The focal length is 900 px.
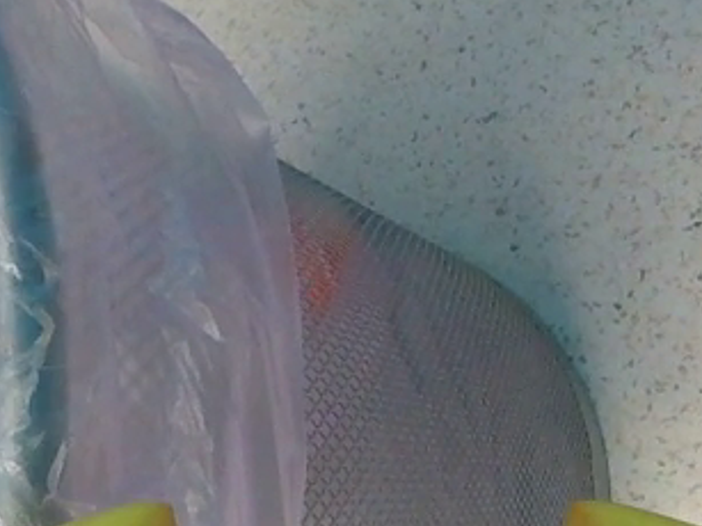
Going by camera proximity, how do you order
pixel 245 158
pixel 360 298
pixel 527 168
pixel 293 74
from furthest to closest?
pixel 293 74
pixel 527 168
pixel 360 298
pixel 245 158

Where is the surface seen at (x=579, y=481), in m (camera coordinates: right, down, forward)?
(0.077, 0.073, 0.304)

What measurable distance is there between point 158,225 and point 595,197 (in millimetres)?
265

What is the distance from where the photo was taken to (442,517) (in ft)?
0.70

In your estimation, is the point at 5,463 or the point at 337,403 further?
the point at 337,403

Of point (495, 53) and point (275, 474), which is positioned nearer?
point (275, 474)

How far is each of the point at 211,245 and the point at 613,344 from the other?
24.6cm

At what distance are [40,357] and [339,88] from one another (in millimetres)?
355

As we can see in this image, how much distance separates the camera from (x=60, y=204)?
11.5 centimetres

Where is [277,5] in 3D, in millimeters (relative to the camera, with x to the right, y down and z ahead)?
(-40, -140, 480)

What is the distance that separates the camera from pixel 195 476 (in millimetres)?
119

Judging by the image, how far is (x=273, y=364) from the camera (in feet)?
0.46

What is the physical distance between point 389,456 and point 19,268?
4.43 inches

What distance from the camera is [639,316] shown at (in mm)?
342

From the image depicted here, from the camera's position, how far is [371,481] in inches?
7.59

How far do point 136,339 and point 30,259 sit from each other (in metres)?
0.02

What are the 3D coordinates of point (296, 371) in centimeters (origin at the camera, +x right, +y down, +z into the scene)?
(-0.9, 1.7, 14.3)

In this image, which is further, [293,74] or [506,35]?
[293,74]

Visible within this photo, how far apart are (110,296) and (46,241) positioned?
11 mm

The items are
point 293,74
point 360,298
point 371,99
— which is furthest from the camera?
point 293,74

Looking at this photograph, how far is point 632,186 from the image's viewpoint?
353 millimetres

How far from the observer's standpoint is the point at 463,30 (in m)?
0.41

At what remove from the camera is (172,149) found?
0.14 meters
